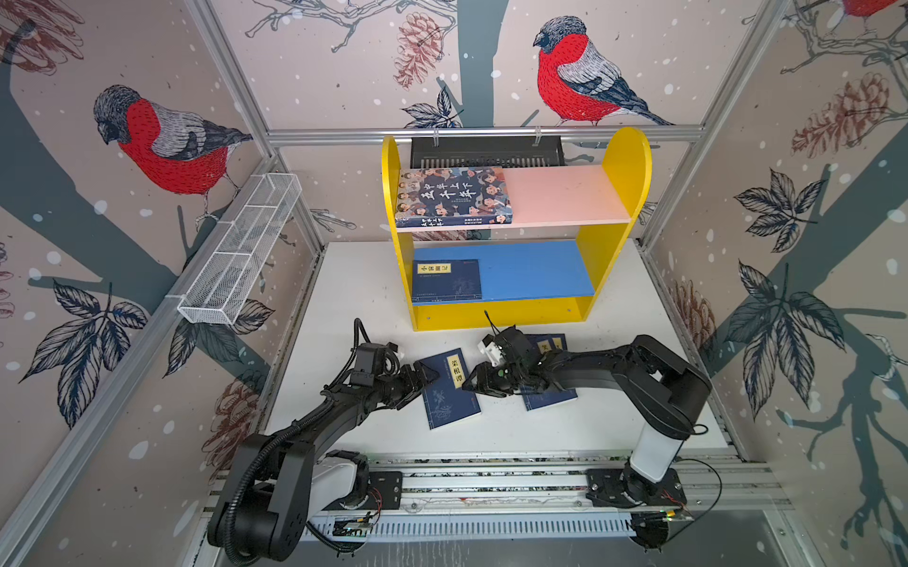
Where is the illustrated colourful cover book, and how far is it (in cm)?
(428, 197), 71.6 cm
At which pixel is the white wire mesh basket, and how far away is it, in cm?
(240, 244), 80.3 cm
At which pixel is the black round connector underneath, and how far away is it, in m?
(656, 531), 0.714 m
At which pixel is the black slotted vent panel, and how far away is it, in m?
(426, 152), 0.931 m
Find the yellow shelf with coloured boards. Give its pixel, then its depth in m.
(544, 270), 0.964 m
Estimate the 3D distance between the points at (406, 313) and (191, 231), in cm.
50.6
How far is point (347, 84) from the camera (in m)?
0.868
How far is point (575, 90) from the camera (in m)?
0.889
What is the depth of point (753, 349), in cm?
79.7
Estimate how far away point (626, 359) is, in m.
0.531
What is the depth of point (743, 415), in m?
0.839
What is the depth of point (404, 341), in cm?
99.9
